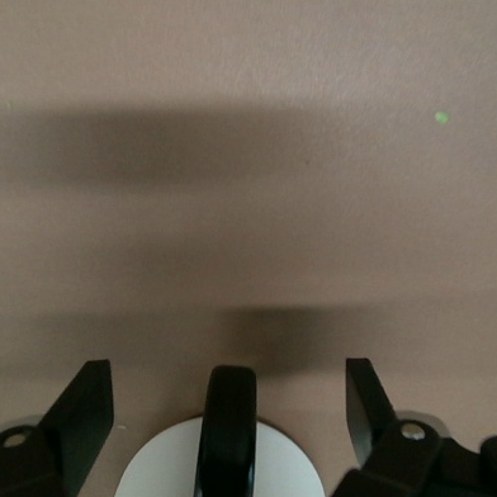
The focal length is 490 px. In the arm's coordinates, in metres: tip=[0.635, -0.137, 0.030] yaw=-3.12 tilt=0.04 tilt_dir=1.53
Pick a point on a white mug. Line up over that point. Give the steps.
White mug: pixel (287, 473)
Where the gripper would land: (229, 363)
Error right in the image ~ 0.021 m
Error up in the image ~ -0.058 m
Image right, in the arm's axes = (cos(yaw), sin(yaw)) = (cos(-3.12), sin(-3.12)) = (-1.000, -0.022)
Image up, in the arm's axes = (-sin(yaw), cos(yaw)) = (0.022, -1.000)
Move = error right * image right + error up * image up = 0.021 * (-1.000, -0.022) + (-0.058) * (0.022, -1.000) = (-0.022, 0.058) m
Target = tip + move = (0.635, -0.137) + (-0.022, 0.058) = (0.613, -0.079) m
Distance to move = sqrt((-0.022)**2 + 0.058**2) = 0.062 m
Lined up to begin with (within 0.02 m)? 0.062 >= 0.02, so no
